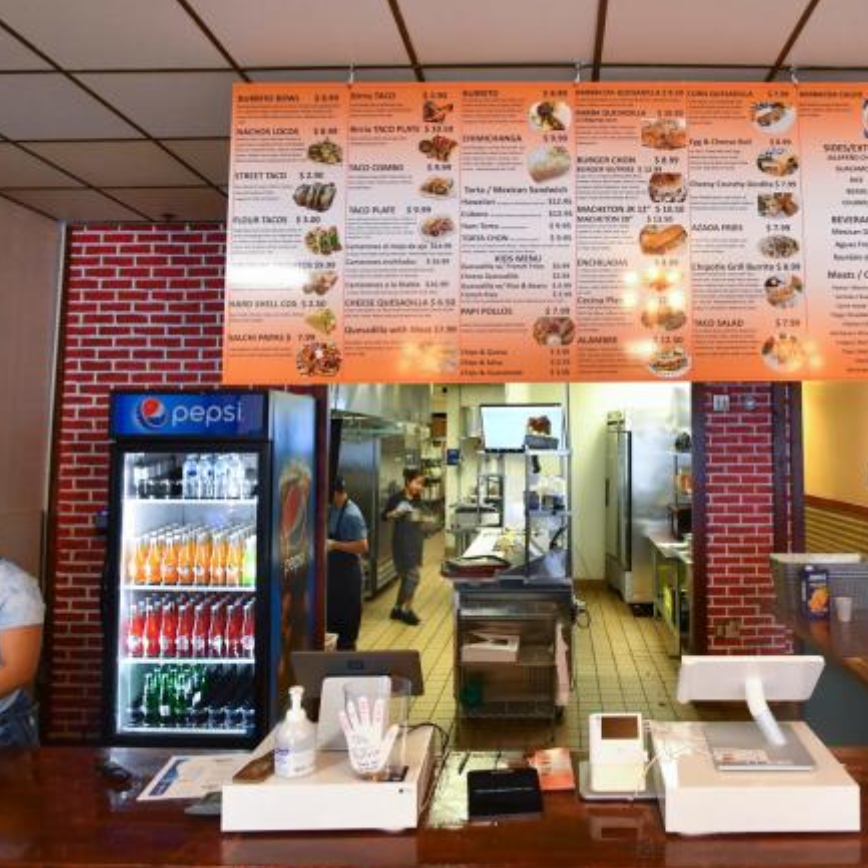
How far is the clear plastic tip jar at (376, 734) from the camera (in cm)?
203.8
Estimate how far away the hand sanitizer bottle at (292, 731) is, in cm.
199.3
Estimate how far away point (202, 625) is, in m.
4.047
